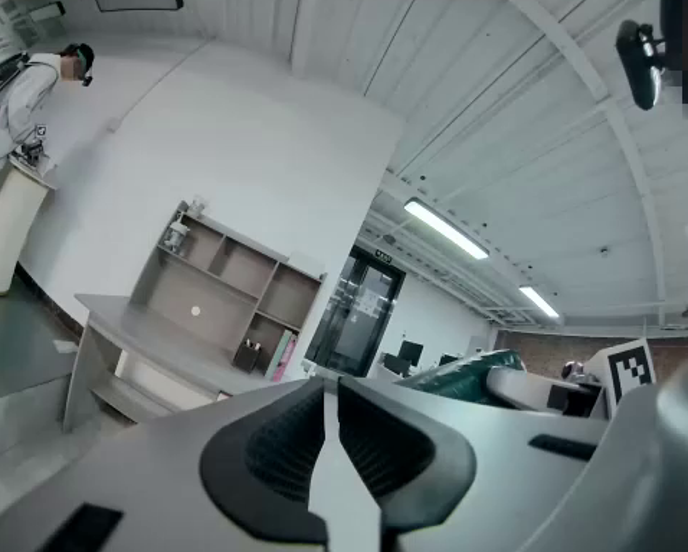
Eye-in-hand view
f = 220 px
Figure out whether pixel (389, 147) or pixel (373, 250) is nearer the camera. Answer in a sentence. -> Checking pixel (373, 250) against pixel (389, 147), the one with less depth is pixel (389, 147).
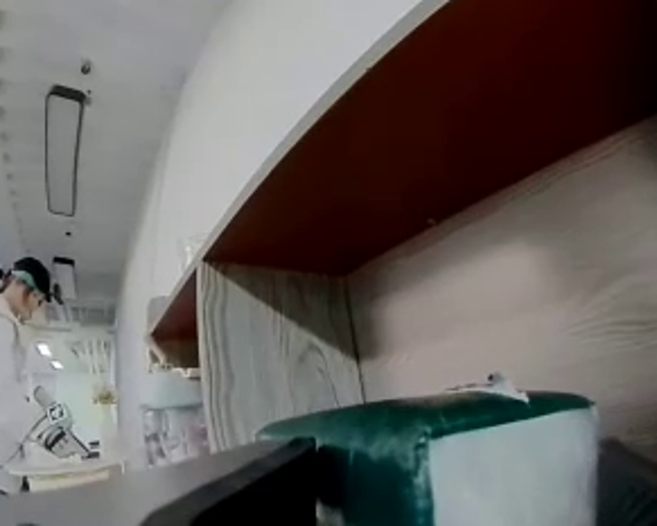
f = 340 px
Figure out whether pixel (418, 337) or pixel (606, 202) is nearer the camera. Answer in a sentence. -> Checking pixel (606, 202) against pixel (418, 337), the one with less depth is pixel (606, 202).
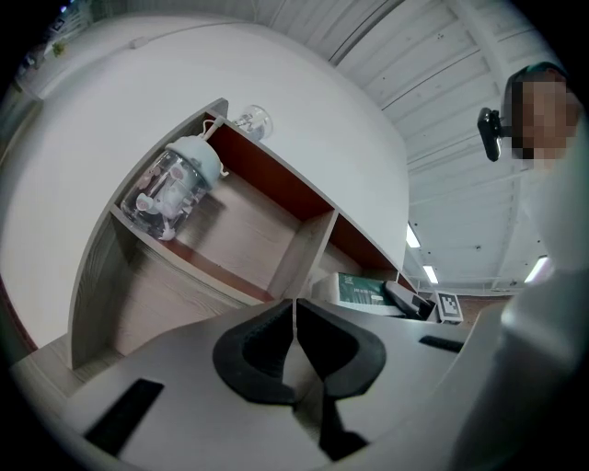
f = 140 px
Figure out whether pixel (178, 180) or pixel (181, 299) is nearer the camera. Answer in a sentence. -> Checking pixel (181, 299) against pixel (178, 180), the one with less depth is pixel (178, 180).
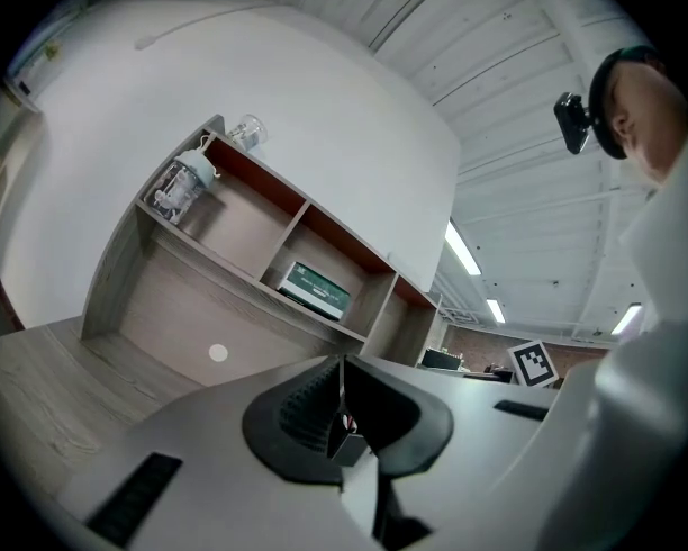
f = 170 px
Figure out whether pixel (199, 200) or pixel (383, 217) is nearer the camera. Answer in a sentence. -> Checking pixel (383, 217) against pixel (199, 200), the one with less depth is pixel (199, 200).
